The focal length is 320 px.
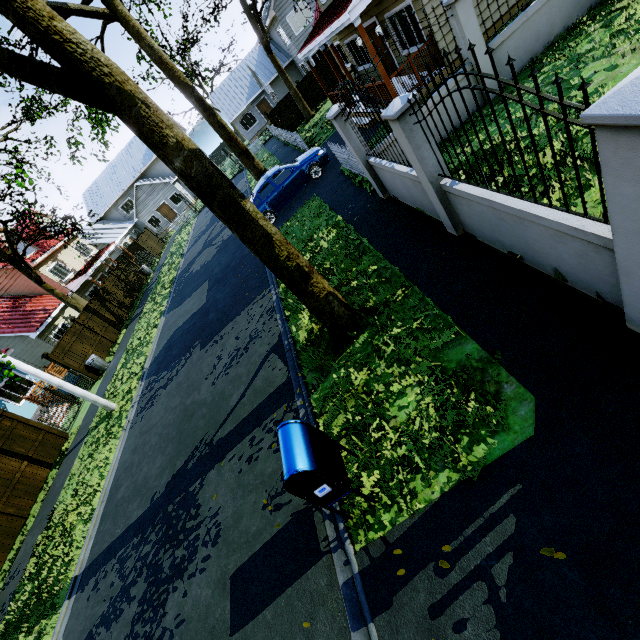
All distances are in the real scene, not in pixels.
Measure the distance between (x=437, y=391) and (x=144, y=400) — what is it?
10.6 meters

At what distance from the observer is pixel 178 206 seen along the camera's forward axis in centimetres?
3891

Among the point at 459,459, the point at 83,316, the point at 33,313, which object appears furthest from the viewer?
the point at 33,313

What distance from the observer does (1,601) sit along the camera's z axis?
8.65 meters

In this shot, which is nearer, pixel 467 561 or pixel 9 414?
pixel 467 561

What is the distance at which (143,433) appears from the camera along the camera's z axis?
9.66 m

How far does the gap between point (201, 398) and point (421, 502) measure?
21.7ft

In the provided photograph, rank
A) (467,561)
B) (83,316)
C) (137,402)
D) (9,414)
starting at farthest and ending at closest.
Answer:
(83,316) > (9,414) > (137,402) > (467,561)

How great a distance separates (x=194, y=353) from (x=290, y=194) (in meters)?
7.66

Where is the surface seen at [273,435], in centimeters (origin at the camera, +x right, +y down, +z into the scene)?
(-87, 217, 600)

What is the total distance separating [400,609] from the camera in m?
3.25

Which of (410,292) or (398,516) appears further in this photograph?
(410,292)

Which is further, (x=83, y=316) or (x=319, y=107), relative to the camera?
(x=319, y=107)

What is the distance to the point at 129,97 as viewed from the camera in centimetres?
384

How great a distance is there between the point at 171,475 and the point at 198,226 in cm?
2508

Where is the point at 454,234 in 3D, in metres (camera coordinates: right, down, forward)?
(2.51, -1.59, 5.96)

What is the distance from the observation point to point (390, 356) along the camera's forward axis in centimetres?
518

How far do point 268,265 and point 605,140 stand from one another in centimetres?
415

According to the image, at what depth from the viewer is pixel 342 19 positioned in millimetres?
9516

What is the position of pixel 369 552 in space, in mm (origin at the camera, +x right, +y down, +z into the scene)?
(581, 2729, 3756)

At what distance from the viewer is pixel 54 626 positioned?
6742mm

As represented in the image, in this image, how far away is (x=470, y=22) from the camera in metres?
6.99

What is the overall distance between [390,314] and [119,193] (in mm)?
44590
